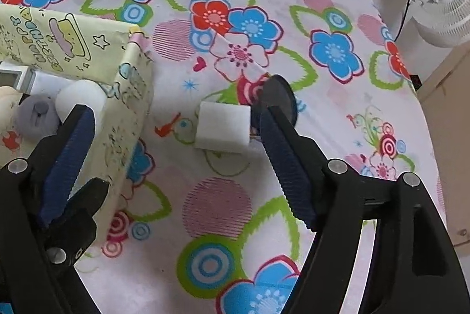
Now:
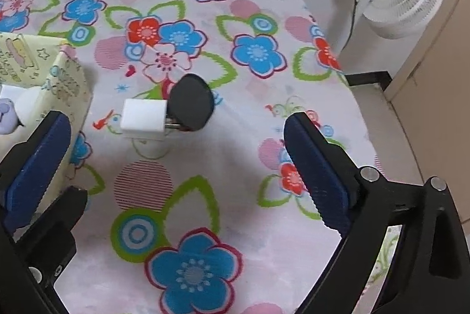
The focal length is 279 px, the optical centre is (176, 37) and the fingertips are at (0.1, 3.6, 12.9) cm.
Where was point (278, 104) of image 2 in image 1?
[358, 114]
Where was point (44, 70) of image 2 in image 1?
[99, 62]
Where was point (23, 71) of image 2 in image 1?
[68, 60]
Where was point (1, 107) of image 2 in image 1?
[37, 106]
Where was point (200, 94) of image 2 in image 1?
[284, 100]
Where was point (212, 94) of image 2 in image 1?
[295, 99]
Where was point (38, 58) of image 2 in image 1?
[92, 47]
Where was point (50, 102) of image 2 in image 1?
[117, 112]
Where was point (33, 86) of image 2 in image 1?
[81, 79]
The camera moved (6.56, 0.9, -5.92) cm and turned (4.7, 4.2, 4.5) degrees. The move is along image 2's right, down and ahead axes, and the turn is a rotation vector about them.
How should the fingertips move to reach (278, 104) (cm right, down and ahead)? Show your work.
In image 1: (358, 114)
Lens distortion: too large to triangulate
Estimated depth ≈ 32.2 cm
Right of the camera ≈ 12.6 cm
Down from the camera ≈ 8.3 cm
From the fingertips = (right, down, depth) - fingertips = (12.6, 8.3, 32.2) - (0.1, 3.6, 12.9) = (12.5, 4.7, 19.3) cm
Would the fingertips close on that exact spot? no
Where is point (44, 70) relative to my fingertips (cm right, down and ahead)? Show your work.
In image 1: (99, 62)
Lens distortion: too large to triangulate
Estimated depth ≈ 28.3 cm
Right of the camera ≈ -14.7 cm
Down from the camera ≈ 3.7 cm
From the fingertips = (right, down, depth) - fingertips = (-14.7, 3.7, 28.3) - (0.1, 3.6, 12.9) = (-14.8, 0.1, 15.4) cm
Would the fingertips close on that exact spot? no
